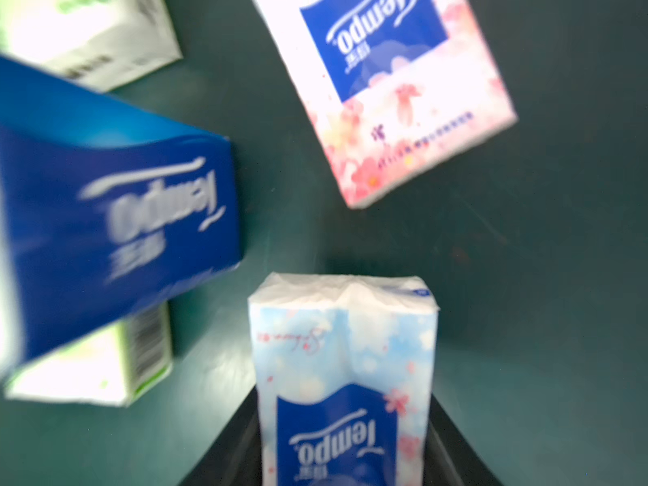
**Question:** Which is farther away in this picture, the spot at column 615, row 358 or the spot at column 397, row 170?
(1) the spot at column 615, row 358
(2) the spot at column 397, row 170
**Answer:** 1

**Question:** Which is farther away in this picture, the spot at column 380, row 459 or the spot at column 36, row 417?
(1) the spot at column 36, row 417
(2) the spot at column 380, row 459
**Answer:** 1

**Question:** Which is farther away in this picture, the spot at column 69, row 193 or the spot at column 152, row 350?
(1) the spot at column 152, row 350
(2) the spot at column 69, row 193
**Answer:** 1

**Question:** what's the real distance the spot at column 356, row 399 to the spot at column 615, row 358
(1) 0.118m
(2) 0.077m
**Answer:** 1

